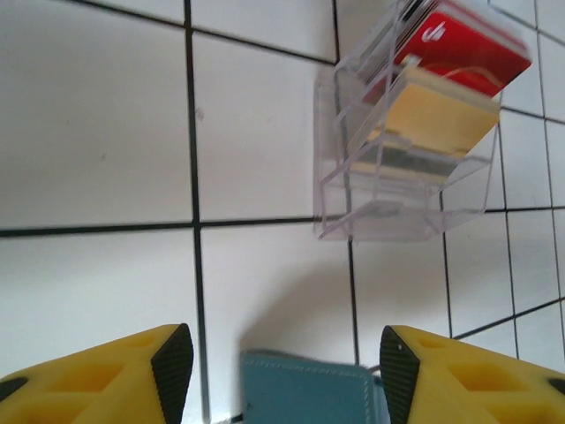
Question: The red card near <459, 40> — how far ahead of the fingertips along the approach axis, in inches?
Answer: 4.8 inches.

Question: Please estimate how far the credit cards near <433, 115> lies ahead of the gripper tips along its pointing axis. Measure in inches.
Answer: 4.9 inches.

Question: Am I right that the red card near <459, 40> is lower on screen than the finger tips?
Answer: No.

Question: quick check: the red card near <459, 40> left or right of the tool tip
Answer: Right.

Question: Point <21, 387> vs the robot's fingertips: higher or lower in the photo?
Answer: Lower.

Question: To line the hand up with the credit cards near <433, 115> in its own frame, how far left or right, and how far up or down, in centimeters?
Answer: Right by 8.1 centimeters / up by 3.6 centimeters.

